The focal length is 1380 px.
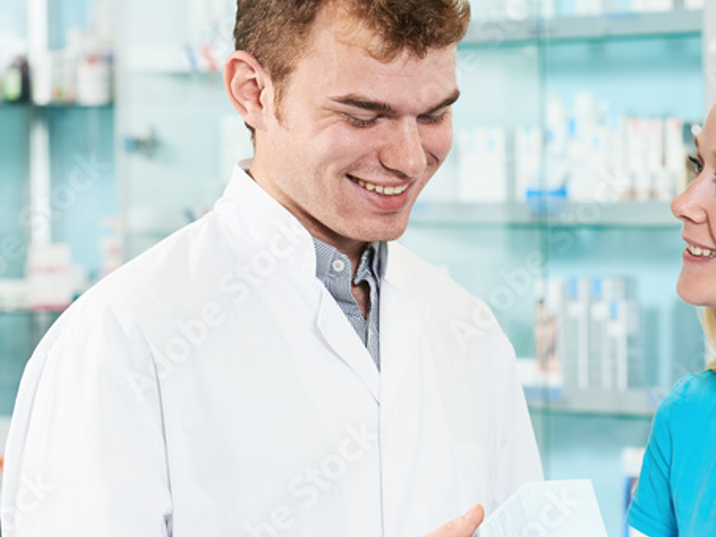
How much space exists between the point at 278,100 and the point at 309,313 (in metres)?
0.24

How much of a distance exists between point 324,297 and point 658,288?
88.8 inches

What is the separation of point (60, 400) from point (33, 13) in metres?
2.91

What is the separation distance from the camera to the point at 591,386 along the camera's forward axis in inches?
140

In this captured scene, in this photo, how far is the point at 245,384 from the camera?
1478mm

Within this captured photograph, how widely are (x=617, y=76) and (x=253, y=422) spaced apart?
248 cm

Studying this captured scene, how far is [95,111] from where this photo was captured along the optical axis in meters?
4.18

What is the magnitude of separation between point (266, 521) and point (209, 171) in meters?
2.74

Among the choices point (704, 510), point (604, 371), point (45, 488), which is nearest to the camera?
point (45, 488)

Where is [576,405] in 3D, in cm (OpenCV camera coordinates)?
(56, 35, 353)

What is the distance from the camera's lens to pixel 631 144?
3.52 meters

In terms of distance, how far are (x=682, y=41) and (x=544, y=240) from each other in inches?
24.7

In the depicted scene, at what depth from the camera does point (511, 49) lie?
143 inches

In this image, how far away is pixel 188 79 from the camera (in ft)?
13.6

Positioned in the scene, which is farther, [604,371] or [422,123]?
[604,371]

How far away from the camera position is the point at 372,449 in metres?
1.51

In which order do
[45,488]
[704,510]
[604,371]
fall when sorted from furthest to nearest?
1. [604,371]
2. [704,510]
3. [45,488]

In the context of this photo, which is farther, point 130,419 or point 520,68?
point 520,68

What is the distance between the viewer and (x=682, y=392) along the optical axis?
5.74 ft

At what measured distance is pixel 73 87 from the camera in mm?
4109

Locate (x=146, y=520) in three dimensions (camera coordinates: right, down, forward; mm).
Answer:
(-212, 253, 1375)

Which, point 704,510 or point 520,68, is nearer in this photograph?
point 704,510

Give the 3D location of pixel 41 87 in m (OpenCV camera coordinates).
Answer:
(-0.93, -0.53, 4.08)
